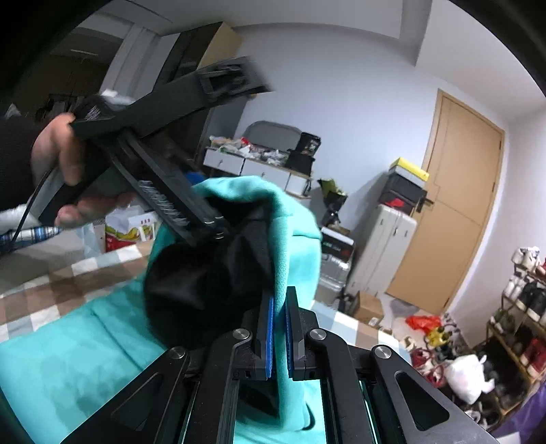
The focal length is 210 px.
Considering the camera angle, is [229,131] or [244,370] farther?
[229,131]

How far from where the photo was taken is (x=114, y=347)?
0.180 metres

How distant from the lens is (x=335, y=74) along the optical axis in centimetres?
156.5

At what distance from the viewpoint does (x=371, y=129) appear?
1591mm

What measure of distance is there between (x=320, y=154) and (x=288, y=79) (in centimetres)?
91.3

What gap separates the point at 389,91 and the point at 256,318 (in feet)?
7.292

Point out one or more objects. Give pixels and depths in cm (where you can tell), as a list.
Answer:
- wooden door [457,205]: 142.6 cm
- teal hoodie [297,236]

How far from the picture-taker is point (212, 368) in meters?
0.058

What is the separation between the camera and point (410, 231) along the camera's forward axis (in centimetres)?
119.6

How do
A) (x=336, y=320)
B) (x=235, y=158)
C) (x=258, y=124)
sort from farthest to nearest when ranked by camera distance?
(x=258, y=124), (x=235, y=158), (x=336, y=320)

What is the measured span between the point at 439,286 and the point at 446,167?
3.786ft

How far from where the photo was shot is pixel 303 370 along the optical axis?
66 millimetres

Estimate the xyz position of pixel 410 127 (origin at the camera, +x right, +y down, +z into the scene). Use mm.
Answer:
(1206, -1002, 1456)

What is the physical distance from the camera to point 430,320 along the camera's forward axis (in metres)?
1.268

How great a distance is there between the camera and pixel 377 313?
106.2 centimetres

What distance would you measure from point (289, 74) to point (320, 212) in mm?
1493

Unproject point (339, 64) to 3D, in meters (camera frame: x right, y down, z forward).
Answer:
(0.611, -1.733, 1.518)

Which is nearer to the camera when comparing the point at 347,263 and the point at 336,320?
the point at 336,320
